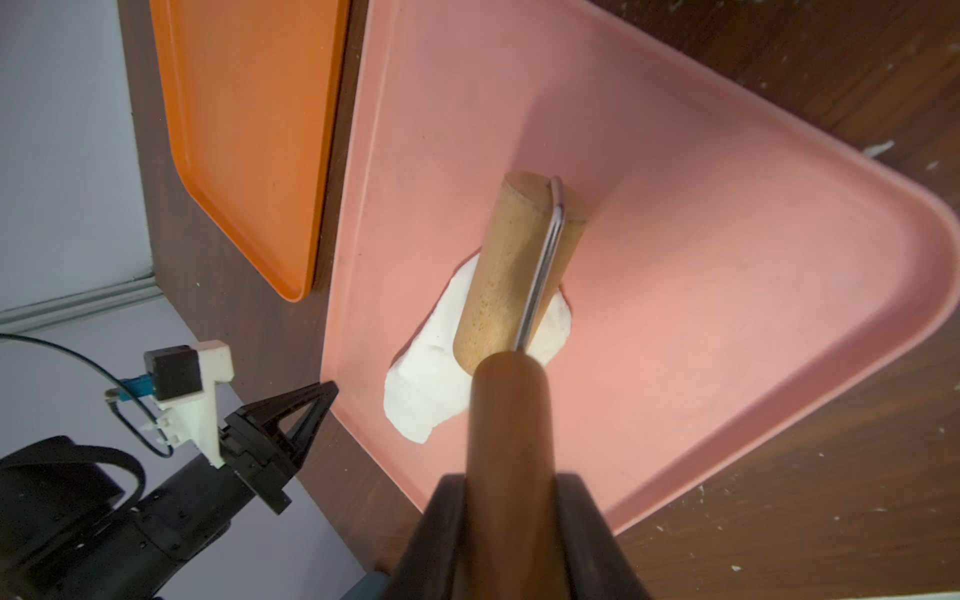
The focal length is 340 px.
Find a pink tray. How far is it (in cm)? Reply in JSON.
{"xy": [674, 209], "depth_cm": 15.1}
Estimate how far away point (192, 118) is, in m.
0.354
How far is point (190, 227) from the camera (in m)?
0.461
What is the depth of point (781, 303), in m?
0.142
